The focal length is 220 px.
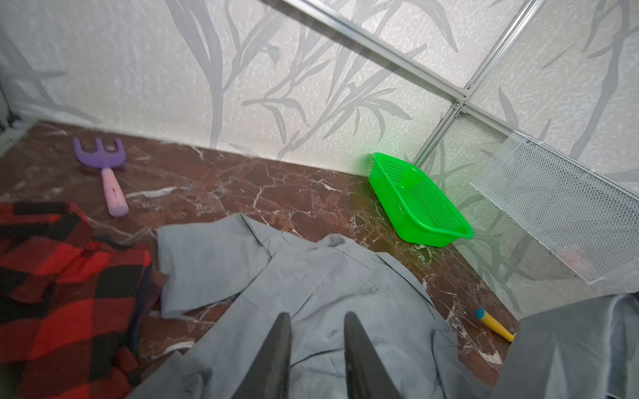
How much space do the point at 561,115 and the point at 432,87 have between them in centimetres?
35.7

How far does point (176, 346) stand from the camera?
29.4 cm

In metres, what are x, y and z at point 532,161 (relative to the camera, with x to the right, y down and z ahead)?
(0.618, -0.100, 0.644)

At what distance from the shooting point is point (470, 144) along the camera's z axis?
32.62 inches

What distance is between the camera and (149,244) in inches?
14.86

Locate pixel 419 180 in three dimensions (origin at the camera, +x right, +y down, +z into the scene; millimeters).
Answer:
(410, -71, 910)

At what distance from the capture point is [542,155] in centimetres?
62.5

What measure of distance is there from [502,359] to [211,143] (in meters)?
0.891

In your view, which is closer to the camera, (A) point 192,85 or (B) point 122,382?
(B) point 122,382

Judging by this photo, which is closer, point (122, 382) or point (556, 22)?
point (122, 382)

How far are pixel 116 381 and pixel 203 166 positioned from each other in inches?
17.43

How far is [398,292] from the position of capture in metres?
0.510

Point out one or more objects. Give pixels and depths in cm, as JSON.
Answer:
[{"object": "yellow stick", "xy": [495, 324], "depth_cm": 54.2}]

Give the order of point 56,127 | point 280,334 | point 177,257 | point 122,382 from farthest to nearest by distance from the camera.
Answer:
point 56,127
point 177,257
point 122,382
point 280,334

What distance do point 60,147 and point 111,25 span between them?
0.246 m

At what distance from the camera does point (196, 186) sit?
0.508 m

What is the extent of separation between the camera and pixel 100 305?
22.7cm

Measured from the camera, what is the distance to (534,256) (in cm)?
65.2
